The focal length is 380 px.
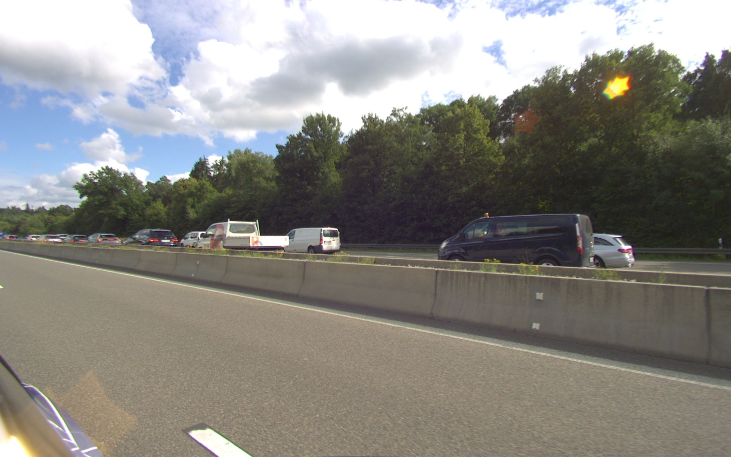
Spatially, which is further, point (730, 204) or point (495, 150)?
point (495, 150)

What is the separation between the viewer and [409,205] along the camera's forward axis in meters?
42.7

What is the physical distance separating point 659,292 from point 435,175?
35.3 meters

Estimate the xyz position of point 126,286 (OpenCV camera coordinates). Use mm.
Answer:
(-6814, 1675, 11093)

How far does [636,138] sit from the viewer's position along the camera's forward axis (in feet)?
93.8

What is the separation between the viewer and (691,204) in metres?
26.4

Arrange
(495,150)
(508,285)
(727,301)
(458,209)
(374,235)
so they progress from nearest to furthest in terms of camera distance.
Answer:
(727,301), (508,285), (495,150), (458,209), (374,235)

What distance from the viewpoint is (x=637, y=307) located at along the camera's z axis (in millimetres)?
4703

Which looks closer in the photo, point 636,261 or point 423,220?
point 636,261

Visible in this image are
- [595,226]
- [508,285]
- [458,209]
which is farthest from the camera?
[458,209]

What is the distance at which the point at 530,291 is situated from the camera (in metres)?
5.51

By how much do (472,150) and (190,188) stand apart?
6242 cm

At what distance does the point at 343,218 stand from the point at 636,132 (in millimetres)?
29827

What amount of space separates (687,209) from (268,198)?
4807 centimetres

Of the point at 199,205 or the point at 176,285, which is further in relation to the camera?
the point at 199,205

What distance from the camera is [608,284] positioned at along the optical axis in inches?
193

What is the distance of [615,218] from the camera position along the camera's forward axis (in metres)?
29.0

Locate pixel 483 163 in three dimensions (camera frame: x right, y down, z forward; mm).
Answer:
(11583, -5799, 35638)

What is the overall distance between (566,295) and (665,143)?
28.9 m

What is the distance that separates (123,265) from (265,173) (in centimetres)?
4715

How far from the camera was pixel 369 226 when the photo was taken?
146 ft

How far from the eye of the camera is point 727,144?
2395cm

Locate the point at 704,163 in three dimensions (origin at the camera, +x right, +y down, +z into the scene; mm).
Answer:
(23938, -4314, 26353)
